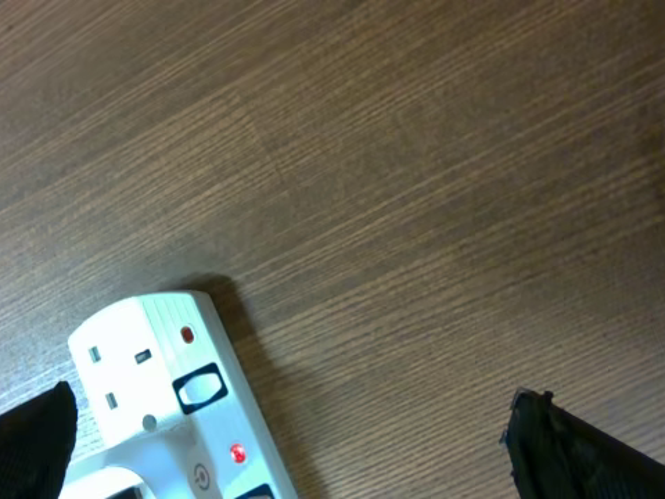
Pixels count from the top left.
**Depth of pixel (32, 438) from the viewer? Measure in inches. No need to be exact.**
~3in.

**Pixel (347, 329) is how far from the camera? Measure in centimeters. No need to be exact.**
~20cm.

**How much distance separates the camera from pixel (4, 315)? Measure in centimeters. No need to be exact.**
~24cm.

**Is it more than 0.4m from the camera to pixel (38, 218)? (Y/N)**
N.

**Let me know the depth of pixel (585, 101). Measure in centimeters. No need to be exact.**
~19cm.

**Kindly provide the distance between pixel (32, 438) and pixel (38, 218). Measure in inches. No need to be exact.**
~8in.

